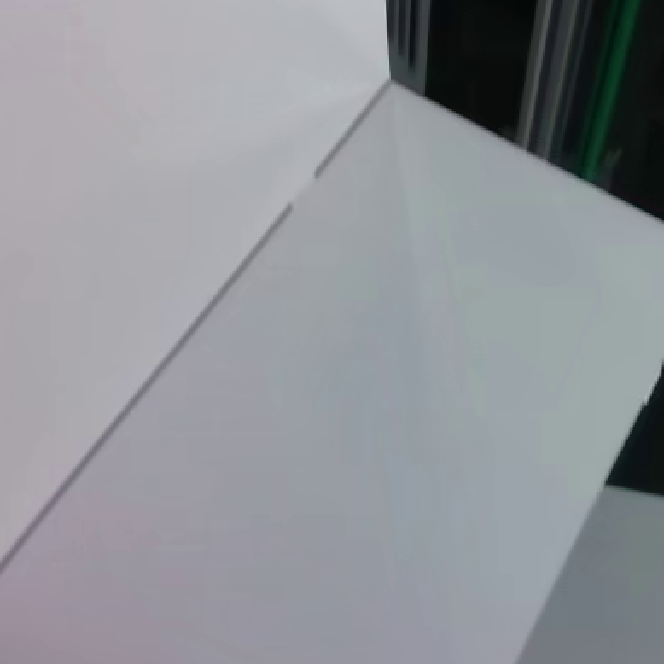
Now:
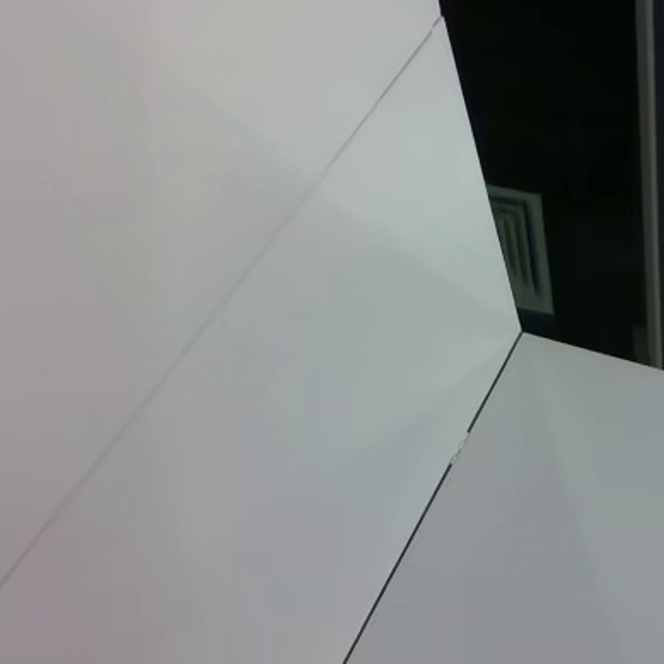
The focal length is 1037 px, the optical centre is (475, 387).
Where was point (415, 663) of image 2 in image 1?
[218, 400]
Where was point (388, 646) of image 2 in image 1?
[192, 379]
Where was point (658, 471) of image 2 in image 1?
[504, 255]
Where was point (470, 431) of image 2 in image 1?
[317, 175]
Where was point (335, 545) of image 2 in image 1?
[147, 261]
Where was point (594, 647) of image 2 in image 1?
[406, 415]
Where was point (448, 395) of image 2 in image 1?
[299, 128]
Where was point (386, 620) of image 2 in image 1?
[194, 353]
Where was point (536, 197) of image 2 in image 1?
out of view
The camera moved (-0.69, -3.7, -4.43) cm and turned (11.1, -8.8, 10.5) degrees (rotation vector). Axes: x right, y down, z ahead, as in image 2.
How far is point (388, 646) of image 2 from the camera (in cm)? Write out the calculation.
Same point in image 1: (192, 379)
Lens distortion: small
Without the rotation = (192, 379) rotated by (-11.1, 8.8, -10.5) degrees = (375, 616)
Disparity in y = 616 - 646 = -30 px
Pixels from centre = 616 - 387 = 229 px
Depth = (focal length * move down - pixels from centre * move ahead) / disparity = (1037 * (-3.7) - 229 * (-4.43)) / (-30) = (-3836.9 - (-1014.47)) / (-30) = -2822.43 / (-30) = 94.1 cm
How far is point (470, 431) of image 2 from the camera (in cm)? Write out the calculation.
Same point in image 1: (317, 175)
Lens distortion: small
Without the rotation = (317, 175) rotated by (-11.1, 8.8, -10.5) degrees = (462, 396)
Disparity in y = 396 - 431 = -35 px
Pixels from centre = 396 - 387 = 9 px
Depth = (focal length * move down - pixels from centre * move ahead) / disparity = (1037 * (-3.7) - 9 * (-4.43)) / (-35) = (-3836.9 - (-39.87)) / (-35) = -3797.03 / (-35) = 108.5 cm
